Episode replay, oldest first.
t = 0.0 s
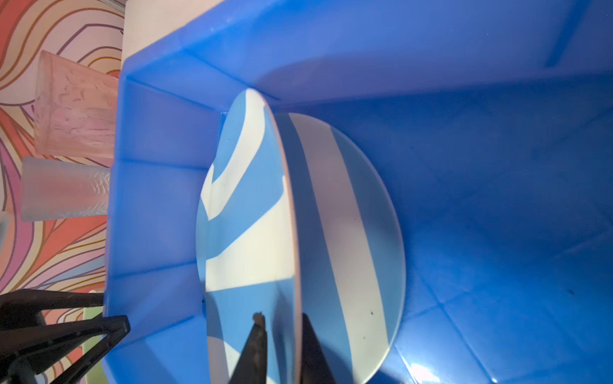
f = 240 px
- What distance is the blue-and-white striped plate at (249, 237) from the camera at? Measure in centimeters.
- ~11.8 cm.
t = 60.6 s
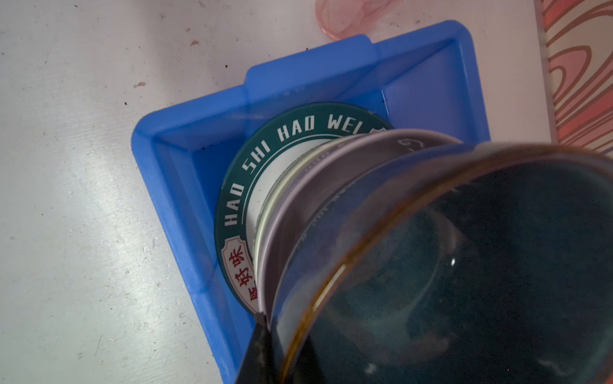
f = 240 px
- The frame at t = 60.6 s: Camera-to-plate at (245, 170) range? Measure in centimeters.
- ~19.8 cm.
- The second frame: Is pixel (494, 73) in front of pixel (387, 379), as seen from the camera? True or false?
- False.
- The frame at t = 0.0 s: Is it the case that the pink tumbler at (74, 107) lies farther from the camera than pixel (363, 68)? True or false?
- True.
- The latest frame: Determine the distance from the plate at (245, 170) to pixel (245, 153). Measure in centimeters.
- ~1.3 cm.
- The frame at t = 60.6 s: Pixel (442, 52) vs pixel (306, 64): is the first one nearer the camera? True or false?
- False.
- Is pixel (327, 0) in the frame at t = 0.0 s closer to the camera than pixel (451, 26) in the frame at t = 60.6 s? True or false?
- True.
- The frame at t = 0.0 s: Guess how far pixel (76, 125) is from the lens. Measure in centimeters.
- ~18.2 cm.
